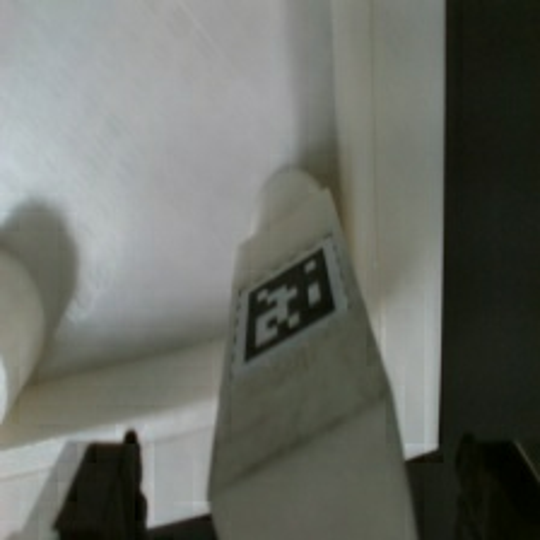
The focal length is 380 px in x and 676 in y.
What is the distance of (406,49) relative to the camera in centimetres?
10.8

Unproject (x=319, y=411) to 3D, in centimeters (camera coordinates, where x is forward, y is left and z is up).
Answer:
(6.1, -0.7, -1.3)

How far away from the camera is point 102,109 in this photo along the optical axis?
0.13m

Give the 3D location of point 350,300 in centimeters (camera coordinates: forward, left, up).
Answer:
(7.7, -1.5, -0.4)

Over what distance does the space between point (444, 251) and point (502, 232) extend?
0.02 m

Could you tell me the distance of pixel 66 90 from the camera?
0.13 m

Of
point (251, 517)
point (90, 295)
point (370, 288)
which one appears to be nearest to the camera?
point (251, 517)

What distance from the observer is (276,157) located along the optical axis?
14.0cm

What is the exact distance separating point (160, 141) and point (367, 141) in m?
0.07

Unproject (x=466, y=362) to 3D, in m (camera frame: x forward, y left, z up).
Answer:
(0.162, -0.081, -0.023)

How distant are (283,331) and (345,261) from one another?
18 mm

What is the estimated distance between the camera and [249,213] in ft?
0.47

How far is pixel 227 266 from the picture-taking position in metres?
0.15

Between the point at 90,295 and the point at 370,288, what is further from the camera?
the point at 90,295

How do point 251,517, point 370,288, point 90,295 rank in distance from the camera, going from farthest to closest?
point 90,295 → point 370,288 → point 251,517

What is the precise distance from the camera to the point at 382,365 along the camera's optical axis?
0.204 feet

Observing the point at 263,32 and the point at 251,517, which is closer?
the point at 251,517

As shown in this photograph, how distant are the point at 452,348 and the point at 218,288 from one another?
0.322ft

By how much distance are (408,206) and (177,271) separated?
8.5 cm

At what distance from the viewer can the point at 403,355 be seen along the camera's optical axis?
13.0cm

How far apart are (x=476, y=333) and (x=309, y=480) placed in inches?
4.98

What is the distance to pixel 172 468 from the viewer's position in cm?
13.8

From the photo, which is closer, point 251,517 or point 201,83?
point 251,517
